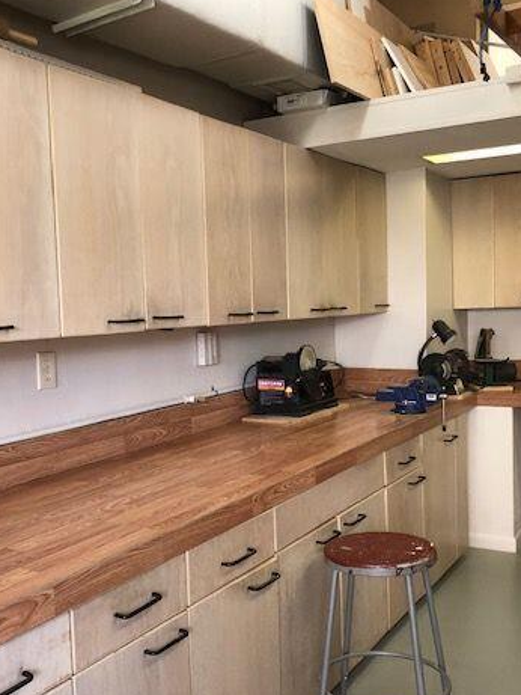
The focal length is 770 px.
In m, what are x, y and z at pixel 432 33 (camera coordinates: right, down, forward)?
(0.92, -1.68, 4.24)

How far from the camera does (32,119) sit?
2074 millimetres

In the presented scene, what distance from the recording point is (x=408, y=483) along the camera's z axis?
339cm

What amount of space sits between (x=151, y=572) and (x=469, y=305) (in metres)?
3.33

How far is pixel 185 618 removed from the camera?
6.27 feet

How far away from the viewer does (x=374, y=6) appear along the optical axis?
3740 mm

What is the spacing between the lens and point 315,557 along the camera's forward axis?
256 centimetres

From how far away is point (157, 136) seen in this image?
2562mm

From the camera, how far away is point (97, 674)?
1623 mm

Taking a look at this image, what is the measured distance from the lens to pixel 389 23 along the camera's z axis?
3895mm

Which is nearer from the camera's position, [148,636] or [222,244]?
[148,636]

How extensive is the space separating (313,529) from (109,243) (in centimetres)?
114

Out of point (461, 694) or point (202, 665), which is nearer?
point (202, 665)

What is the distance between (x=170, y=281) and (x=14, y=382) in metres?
0.62

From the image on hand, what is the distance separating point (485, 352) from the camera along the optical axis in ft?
15.6

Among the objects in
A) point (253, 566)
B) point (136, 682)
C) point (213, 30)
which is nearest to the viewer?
point (136, 682)

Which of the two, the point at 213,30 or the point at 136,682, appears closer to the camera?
the point at 136,682

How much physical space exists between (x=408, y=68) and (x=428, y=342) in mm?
1439

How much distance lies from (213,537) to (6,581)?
2.08ft

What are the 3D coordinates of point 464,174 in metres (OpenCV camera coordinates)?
(1.17, -0.99, 4.50)

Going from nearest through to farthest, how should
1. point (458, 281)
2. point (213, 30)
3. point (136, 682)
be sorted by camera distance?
point (136, 682) → point (213, 30) → point (458, 281)

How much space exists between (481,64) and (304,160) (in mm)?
837

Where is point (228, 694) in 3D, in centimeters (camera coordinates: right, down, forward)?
(-9, 95, 208)
